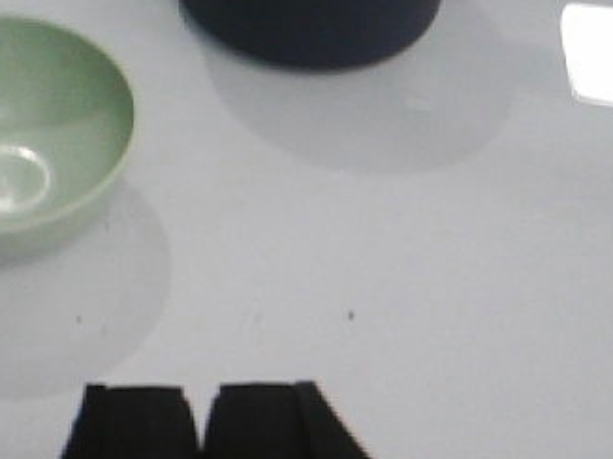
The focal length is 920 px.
**Question:** Work out whether point [254, 181] or point [380, 416] is the more distant one.
**Answer:** point [254, 181]

**Question:** For point [442, 414] and point [563, 187], which is farther from the camera?
**Answer:** point [563, 187]

**Question:** What's the camera's distance to point [160, 168]? Use millimetres. Digits only.
**Answer:** 464

**Question:** How far from point [597, 153] is point [160, 168]? Use millimetres. Digits only.
**Answer:** 231

**Question:** is the camera less than 1000mm away from point [111, 42]
(yes/no)
**Answer:** Yes.

**Question:** Range to point [597, 153]? Use millimetres. Digits only.
**Answer:** 515

